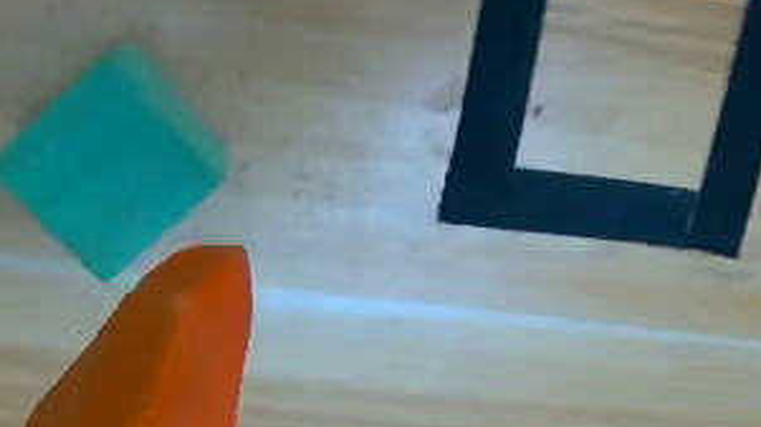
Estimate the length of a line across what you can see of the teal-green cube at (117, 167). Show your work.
Physical size ≈ 4.0 cm
Endpoints: (56, 99), (168, 225)
Size in pixels = √((168 − 56)² + (225 − 99)²) = 169 px
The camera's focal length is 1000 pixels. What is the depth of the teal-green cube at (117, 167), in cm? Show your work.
Depth = focal length × physical size / size in pixels = 1000 × 4.0 / 169 = 23.7 cm
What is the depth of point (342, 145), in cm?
29.2
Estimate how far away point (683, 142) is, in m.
0.313
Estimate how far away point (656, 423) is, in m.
0.339
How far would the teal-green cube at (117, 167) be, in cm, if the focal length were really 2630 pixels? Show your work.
Depth = focal length × physical size / size in pixels = 2630 × 4.0 / 169 = 62.2 cm
